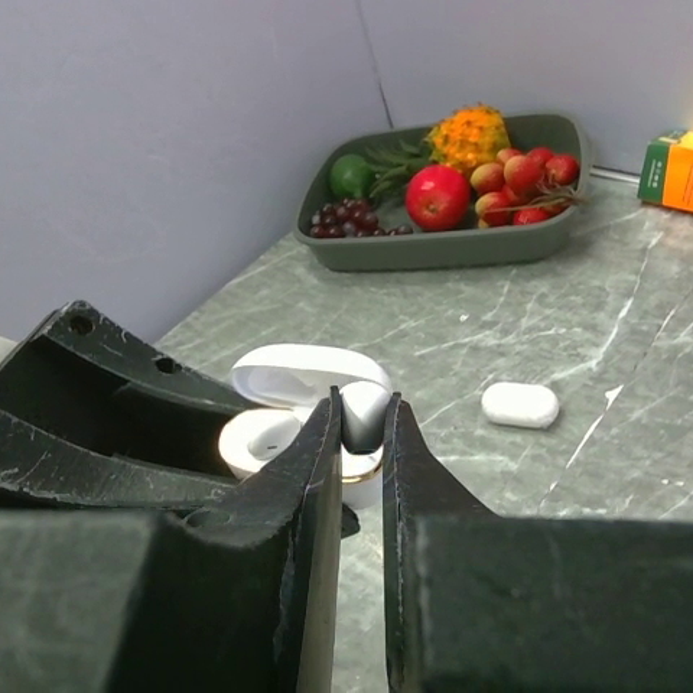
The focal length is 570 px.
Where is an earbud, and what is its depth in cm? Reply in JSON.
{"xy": [364, 397], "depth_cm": 13.9}
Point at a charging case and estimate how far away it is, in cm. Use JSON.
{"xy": [286, 378], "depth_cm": 17.9}
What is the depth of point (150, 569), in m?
0.04
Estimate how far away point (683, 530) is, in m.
0.03
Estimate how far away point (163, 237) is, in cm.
71.8
